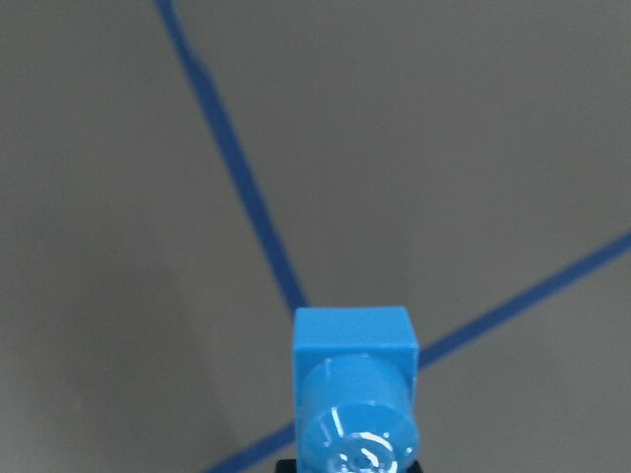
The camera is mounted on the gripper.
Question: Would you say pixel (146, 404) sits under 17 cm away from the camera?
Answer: No.

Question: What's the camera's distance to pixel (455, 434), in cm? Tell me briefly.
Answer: Maybe 25.9 cm.

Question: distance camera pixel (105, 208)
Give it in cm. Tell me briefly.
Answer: Approximately 21.4 cm.

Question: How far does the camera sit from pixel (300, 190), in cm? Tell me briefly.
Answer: Approximately 23.6 cm.

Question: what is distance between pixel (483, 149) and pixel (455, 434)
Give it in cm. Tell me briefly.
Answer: roughly 16.1 cm

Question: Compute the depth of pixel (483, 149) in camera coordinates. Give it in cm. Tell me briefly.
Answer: Looks like 25.4 cm.

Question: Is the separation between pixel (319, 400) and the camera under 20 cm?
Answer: Yes.

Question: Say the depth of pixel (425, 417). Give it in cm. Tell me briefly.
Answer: It's 25.4 cm away.

